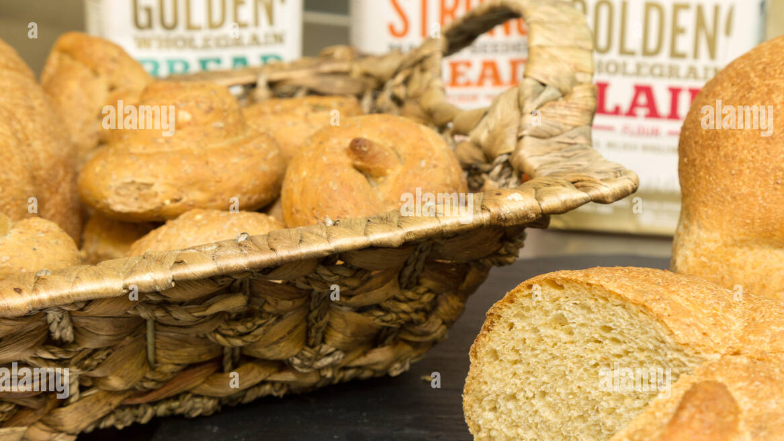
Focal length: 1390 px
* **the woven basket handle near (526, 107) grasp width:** 11.0 centimeters
